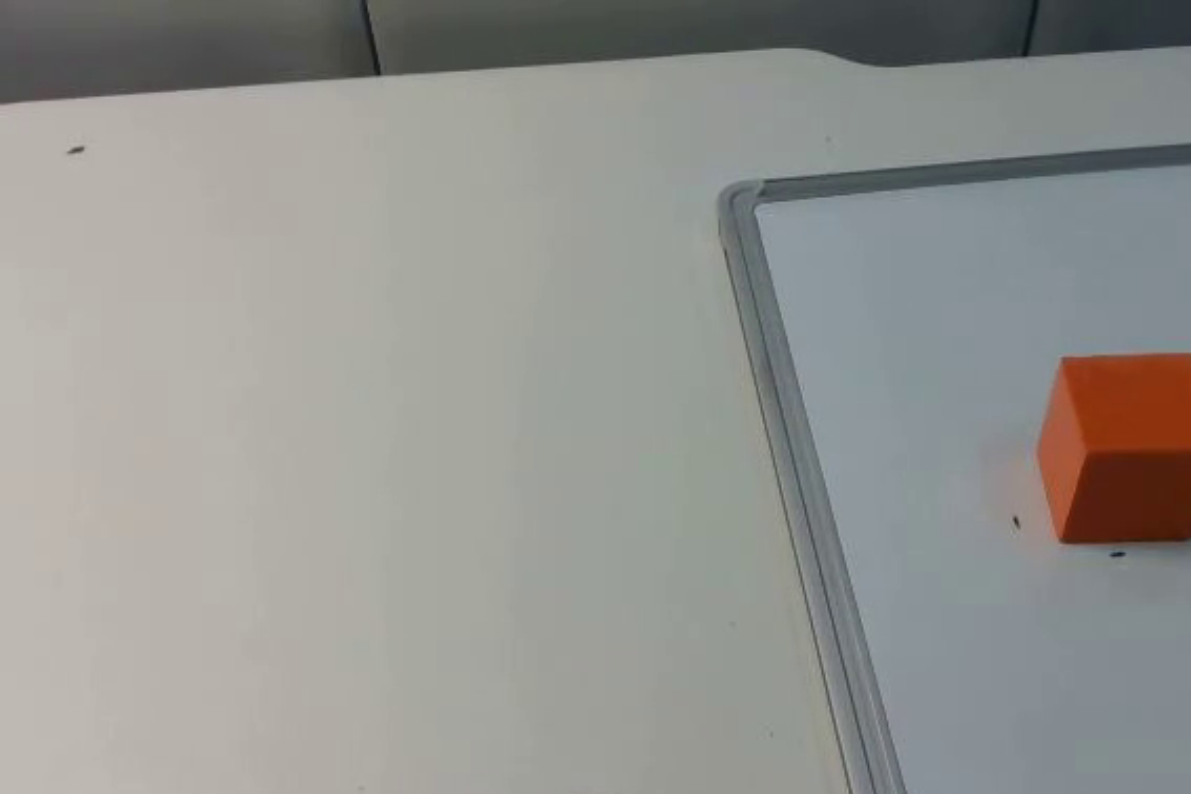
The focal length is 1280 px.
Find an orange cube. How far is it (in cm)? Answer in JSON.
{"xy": [1131, 450], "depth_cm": 43.9}
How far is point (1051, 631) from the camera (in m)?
0.456
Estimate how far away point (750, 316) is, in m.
0.573
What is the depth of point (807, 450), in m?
0.517
